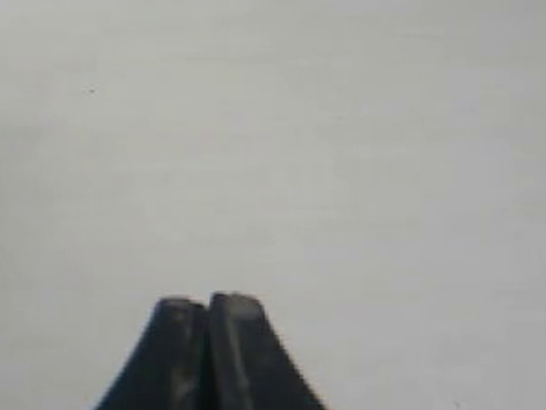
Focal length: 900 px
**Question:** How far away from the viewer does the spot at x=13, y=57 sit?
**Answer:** Its depth is about 18.6 in.

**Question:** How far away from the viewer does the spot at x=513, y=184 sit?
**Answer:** Its depth is about 16.4 in.

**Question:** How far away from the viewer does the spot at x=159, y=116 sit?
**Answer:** Its depth is about 17.3 in.

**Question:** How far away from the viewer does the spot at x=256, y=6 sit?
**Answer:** Its depth is about 20.8 in.

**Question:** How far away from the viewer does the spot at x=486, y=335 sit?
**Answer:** Its depth is about 13.8 in.

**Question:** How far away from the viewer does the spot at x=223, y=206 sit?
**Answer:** Its depth is about 15.5 in.

